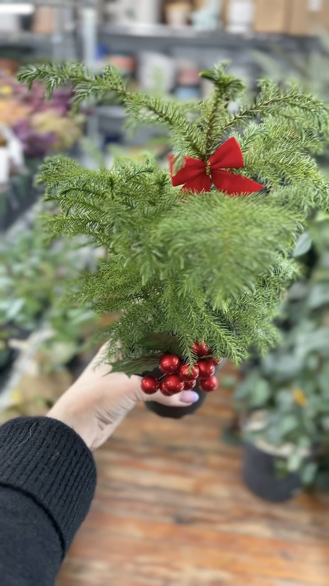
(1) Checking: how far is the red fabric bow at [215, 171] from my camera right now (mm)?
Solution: Approx. 640 mm
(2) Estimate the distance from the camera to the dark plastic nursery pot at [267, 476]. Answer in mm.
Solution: Approx. 1251 mm
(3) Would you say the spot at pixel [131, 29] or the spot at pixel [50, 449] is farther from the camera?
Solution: The spot at pixel [131, 29]
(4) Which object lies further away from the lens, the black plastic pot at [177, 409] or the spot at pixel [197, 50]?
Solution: The spot at pixel [197, 50]
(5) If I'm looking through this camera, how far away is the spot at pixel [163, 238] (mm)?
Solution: Approx. 582 mm
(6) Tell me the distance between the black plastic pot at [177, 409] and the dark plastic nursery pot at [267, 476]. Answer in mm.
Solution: Approx. 559 mm
